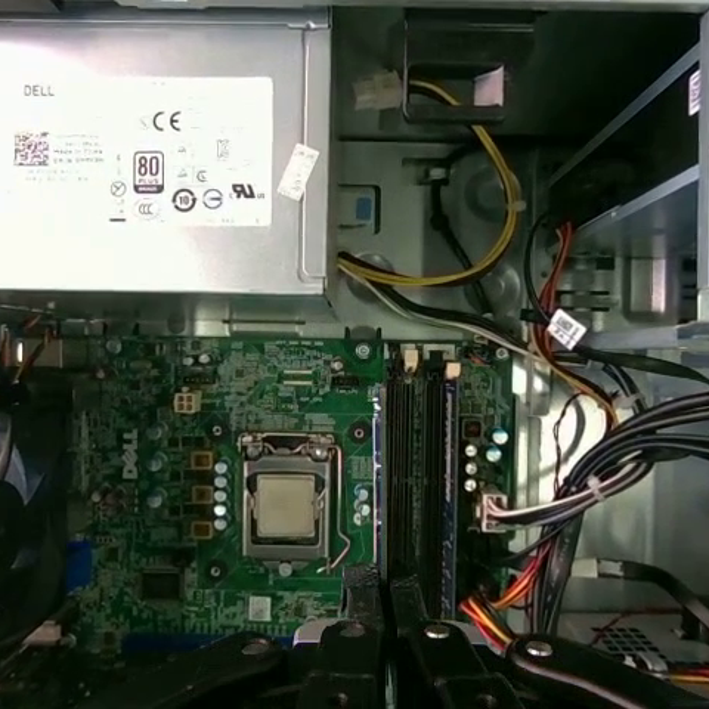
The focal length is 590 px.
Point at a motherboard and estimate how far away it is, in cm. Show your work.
Location: (247, 466)
Opposite edges: (289, 635), (293, 340)
Span in the image = √((293 − 289)² + (635 − 340)²) = 295 px
Physical span ≈ 15.6 cm
Depth = focal length × physical span ÷ span in the image = 590 × 15.6 ÷ 295 = 31.2 cm
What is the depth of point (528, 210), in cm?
31.0
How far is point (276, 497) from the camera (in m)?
0.30
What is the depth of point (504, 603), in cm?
26.5
